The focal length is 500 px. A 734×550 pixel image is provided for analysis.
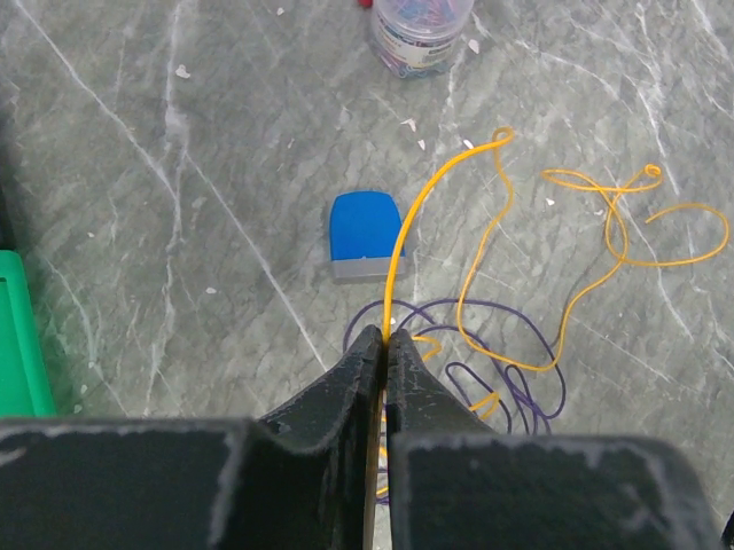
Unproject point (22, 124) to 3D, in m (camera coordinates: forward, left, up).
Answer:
(0.308, 0.203, 0.089)

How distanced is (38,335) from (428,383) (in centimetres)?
27.0

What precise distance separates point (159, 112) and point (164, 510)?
327mm

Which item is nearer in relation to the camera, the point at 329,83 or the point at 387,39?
the point at 387,39

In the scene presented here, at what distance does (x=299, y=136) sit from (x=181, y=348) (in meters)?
0.15

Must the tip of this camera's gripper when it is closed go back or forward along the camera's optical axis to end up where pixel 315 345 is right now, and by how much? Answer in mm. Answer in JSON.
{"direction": "forward", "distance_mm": 148}

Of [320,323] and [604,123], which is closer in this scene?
[320,323]

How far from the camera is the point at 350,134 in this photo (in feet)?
1.06

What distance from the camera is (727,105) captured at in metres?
0.35

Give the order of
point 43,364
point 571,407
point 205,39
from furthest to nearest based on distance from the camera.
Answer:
point 205,39 > point 571,407 > point 43,364

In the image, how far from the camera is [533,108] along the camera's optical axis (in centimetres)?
33.7

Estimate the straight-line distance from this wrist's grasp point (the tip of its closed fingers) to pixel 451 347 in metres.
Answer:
0.16

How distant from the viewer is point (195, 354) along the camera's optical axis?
0.954 feet

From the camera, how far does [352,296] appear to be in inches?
11.96

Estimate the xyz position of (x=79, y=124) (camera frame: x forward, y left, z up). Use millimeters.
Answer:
(311, 172, 91)

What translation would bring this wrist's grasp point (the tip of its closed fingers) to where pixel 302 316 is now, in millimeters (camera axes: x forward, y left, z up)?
(150, 44, -7)

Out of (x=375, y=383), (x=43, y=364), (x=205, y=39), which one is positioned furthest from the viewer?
(x=205, y=39)

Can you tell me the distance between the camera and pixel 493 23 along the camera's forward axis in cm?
34.7

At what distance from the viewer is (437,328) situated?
0.30 metres

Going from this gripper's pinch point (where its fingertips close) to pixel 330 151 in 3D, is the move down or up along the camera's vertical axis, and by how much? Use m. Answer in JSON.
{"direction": "up", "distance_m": 0.097}

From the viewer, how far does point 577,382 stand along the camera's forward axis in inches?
11.97

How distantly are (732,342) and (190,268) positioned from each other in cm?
35.7

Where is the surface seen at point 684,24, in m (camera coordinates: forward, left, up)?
(0.362, -0.246, 0.195)

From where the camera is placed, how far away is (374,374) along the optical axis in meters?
0.11

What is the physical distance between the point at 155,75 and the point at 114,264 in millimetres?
122

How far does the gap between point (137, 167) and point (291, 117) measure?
9.8 centimetres

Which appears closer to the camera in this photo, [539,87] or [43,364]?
[43,364]
